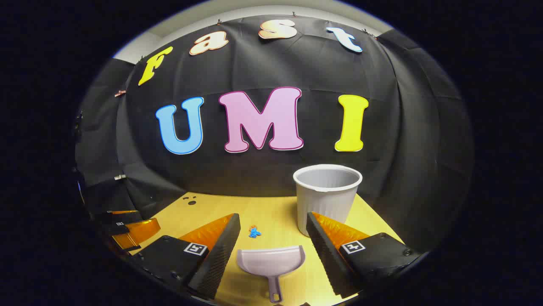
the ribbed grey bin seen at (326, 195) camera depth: 0.31 metres
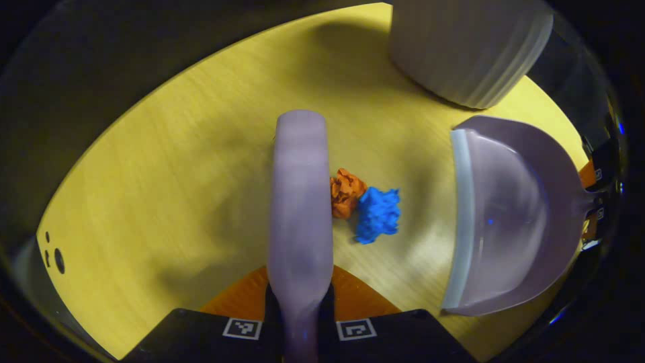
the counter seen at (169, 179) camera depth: 0.17 metres
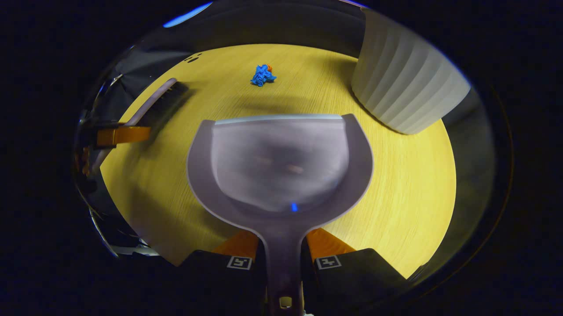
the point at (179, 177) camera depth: 0.16 metres
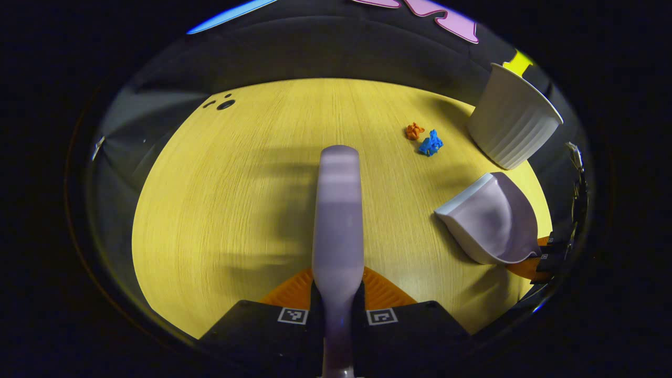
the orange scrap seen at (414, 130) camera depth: 0.25 metres
